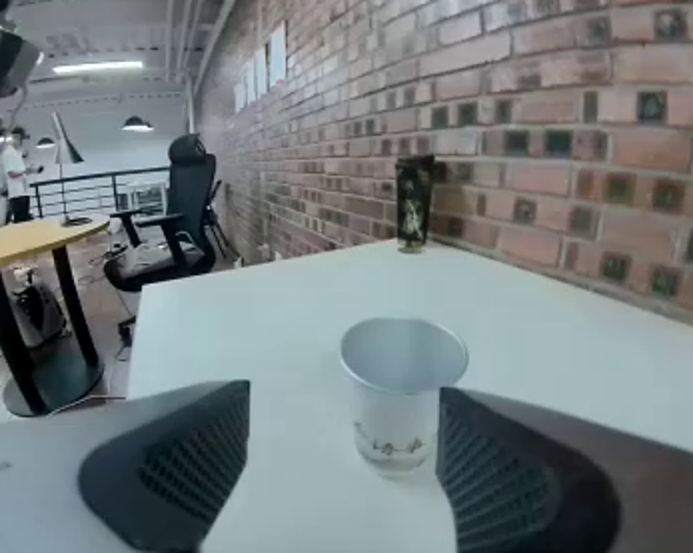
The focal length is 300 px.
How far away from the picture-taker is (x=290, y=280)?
49.0 centimetres

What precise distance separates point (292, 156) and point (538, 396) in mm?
1348

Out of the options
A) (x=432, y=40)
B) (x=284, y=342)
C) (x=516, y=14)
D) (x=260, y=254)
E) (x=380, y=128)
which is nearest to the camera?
(x=284, y=342)

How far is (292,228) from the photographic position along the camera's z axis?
4.879 feet

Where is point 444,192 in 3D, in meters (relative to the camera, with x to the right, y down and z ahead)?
(0.219, -0.184, 0.630)

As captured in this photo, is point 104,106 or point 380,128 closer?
point 380,128

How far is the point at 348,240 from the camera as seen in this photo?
1037mm

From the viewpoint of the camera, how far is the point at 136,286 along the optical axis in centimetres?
129.6

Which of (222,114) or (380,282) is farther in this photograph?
(222,114)

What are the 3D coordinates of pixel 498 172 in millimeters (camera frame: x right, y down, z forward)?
(288, -191, 507)

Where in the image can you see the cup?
(398,386)

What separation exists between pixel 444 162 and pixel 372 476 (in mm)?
607

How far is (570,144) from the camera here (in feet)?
1.248

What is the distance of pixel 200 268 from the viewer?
155.4 centimetres

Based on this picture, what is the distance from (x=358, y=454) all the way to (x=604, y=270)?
1.481 ft

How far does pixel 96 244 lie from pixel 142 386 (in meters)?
4.023

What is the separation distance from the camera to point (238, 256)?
2.909m

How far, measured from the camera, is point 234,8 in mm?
1842
